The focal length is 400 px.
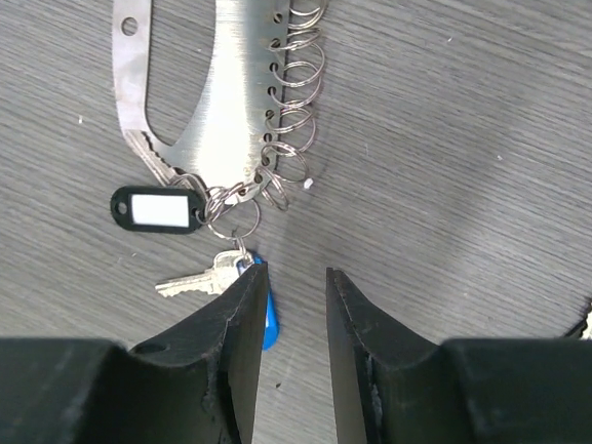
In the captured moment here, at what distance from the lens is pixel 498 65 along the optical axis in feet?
0.539

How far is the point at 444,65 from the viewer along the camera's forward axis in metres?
0.168

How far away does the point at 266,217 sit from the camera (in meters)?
0.185

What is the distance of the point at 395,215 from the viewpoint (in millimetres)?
176

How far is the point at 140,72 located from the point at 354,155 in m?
0.106

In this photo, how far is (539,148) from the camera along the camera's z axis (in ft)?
0.541

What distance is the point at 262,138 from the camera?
0.180m

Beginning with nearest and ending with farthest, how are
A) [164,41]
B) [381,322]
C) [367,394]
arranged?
[367,394] → [381,322] → [164,41]

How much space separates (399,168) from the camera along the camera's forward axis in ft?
0.571

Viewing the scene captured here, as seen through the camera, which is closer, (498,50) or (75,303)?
(498,50)

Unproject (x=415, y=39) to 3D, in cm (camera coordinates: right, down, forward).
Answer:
(5.0, -7.7, 16.8)

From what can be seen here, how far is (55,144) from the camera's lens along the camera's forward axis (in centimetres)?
19.7

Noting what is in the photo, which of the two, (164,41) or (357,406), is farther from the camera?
(164,41)

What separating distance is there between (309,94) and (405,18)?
51 mm

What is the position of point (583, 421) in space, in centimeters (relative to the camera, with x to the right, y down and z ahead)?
(2.2, 1.5, 3.0)

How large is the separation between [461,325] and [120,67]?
195mm

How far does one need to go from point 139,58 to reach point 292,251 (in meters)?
0.114

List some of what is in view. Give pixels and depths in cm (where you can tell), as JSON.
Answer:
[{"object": "keyring", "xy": [241, 97]}, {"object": "silver key", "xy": [192, 282], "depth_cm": 19.1}, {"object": "blue tag", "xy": [271, 320]}]
